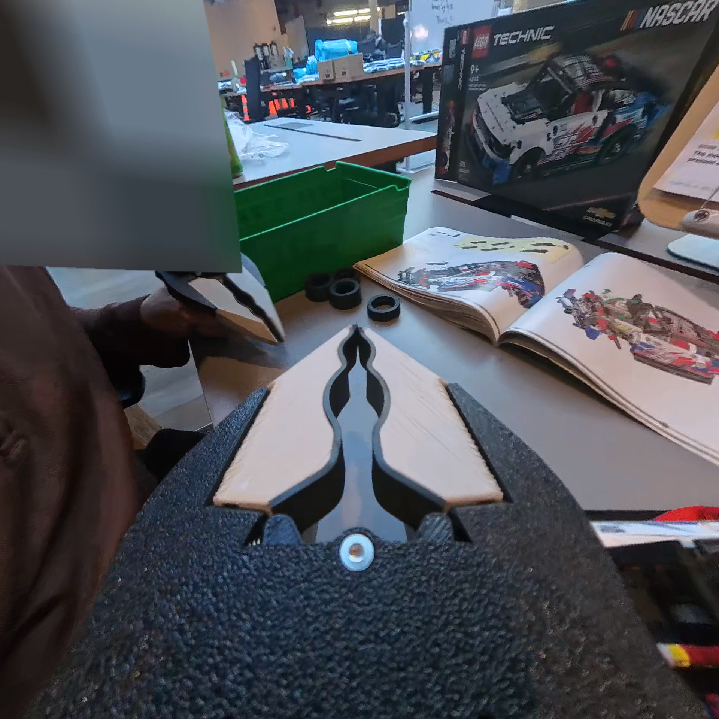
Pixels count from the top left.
Q1. The spot at (342, 151) vs the spot at (262, 266): is the first one farther from the camera? Return a boolean.
A1. True

Q2. Does the spot at (30, 426) lie beyond 49 centimetres of the camera? Return a boolean.
A2. False

Q3. please estimate depth for the spot at (375, 103)
Tell me briefly.
A3. Looks like 305.9 centimetres.

Q4. When you look at this photo, can you tell me which of the two, the spot at (409, 53) or the spot at (94, 431), is positioned farther away from the camera that took it? Tell me briefly.
A4. My answer is the spot at (409, 53).

